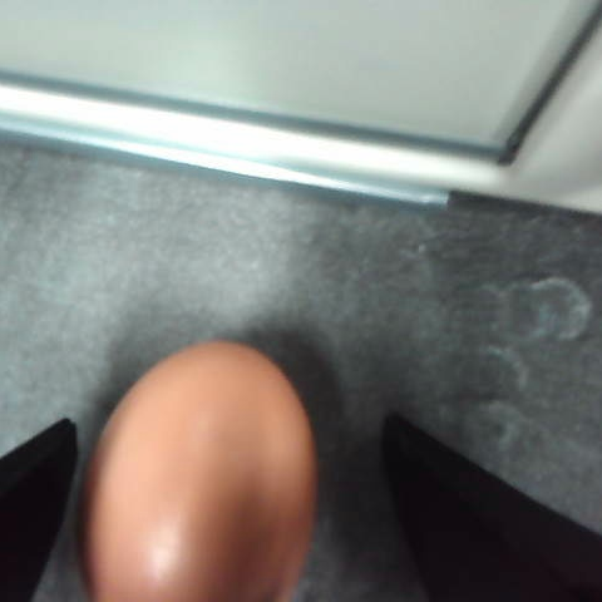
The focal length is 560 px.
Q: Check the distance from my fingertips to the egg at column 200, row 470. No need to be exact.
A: 3 centimetres
